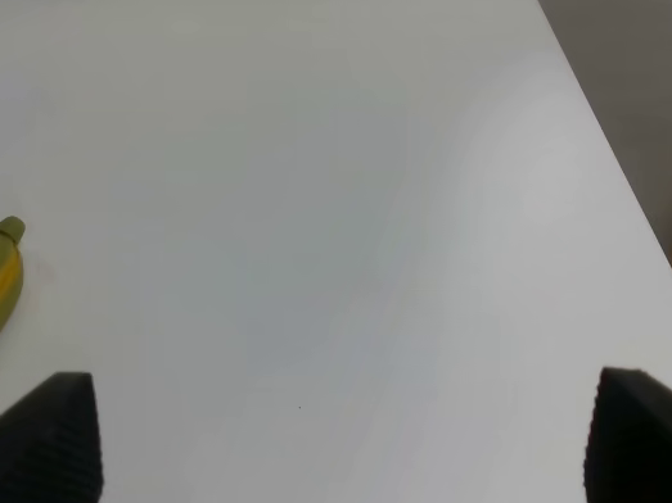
1. Checking: how far is the surface at (203, 409) from my camera right now?
A: 33 inches
B: 17 inches
B: 17 inches
2. Determine the distance from the surface at (581, 5) to the surface at (28, 257).
A: 9 inches
B: 14 inches
C: 24 inches
C: 24 inches
3. Which object lies further away from the lens, the surface at (95, 452) or the surface at (28, 257)?
A: the surface at (28, 257)
B: the surface at (95, 452)
A: the surface at (28, 257)
